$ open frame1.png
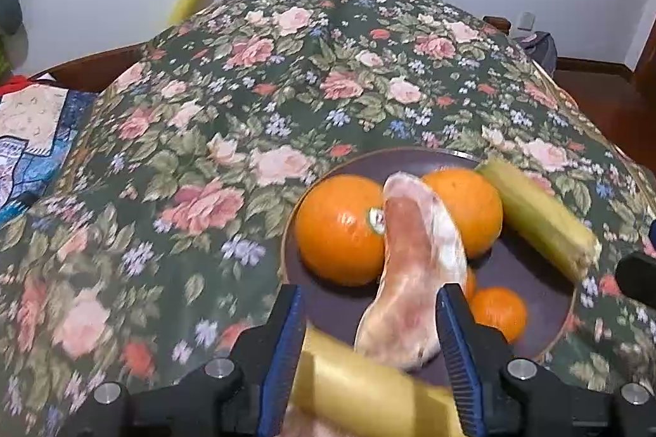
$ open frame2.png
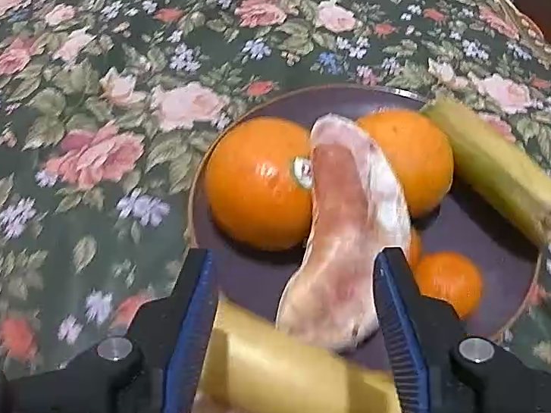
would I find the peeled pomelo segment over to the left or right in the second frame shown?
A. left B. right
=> B.
